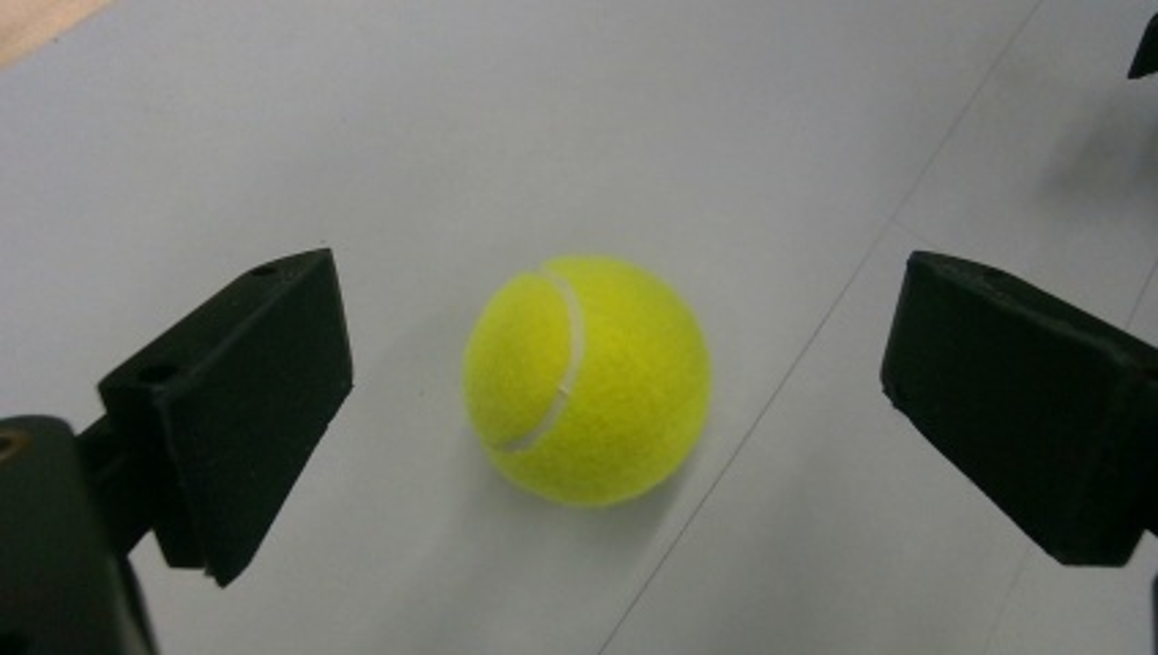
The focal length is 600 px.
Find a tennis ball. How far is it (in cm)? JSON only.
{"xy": [585, 367], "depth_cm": 13.1}
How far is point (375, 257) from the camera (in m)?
0.205
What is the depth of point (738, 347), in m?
0.205
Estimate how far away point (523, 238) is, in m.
0.213
